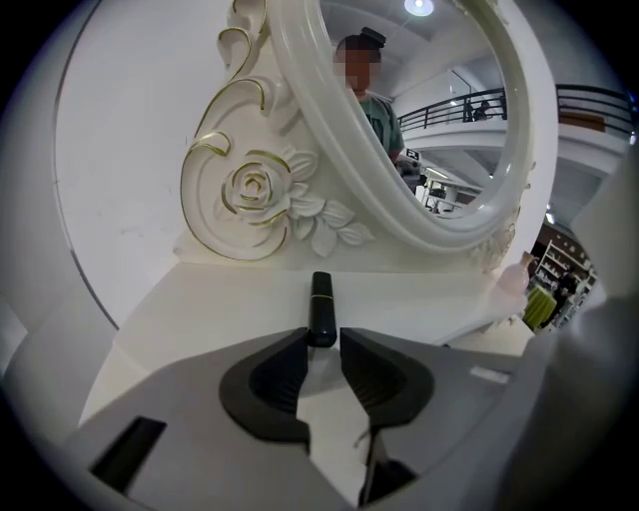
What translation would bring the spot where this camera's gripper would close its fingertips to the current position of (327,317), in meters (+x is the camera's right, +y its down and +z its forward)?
(-0.003, -0.005, 0.000)

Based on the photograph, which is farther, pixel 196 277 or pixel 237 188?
pixel 196 277

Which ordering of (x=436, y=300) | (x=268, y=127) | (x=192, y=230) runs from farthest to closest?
(x=436, y=300) → (x=192, y=230) → (x=268, y=127)

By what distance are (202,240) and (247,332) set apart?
112 millimetres

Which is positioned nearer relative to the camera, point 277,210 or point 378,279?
point 277,210

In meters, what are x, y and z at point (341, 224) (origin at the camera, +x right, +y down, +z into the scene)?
(0.023, -0.035, 0.167)

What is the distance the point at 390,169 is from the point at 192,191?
0.645 ft

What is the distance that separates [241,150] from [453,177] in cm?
30.6

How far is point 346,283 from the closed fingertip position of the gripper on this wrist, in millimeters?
82

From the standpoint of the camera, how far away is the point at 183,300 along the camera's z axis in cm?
12.2

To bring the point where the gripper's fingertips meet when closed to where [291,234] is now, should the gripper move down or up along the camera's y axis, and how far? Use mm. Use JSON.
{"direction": "up", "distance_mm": 76}

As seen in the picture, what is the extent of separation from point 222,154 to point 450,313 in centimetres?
31.9

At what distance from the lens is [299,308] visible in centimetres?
14.6

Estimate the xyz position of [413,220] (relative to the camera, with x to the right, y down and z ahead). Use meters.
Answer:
(0.109, -0.041, 0.159)

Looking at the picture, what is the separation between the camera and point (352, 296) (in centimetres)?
17.1

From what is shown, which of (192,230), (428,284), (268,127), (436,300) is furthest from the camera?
(428,284)

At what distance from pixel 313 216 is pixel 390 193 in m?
0.085

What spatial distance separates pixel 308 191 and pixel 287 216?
0.033 metres

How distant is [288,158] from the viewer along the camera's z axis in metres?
0.122

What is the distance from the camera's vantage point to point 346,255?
0.189 metres

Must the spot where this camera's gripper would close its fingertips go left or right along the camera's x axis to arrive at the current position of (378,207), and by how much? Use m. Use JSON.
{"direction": "right", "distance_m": 0.052}

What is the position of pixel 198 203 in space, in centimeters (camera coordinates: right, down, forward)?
(-12.1, -5.1, 12.0)

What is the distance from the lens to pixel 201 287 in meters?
0.139

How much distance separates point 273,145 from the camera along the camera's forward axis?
0.114 metres

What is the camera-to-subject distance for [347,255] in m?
0.189

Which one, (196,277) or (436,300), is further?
(436,300)

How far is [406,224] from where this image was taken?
0.531 ft
